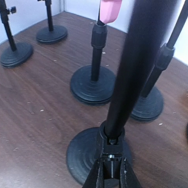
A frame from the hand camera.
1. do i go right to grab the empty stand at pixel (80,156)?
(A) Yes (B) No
(B) No
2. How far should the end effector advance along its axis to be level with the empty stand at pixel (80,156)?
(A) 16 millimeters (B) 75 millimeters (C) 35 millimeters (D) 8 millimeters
(B) 75 millimeters
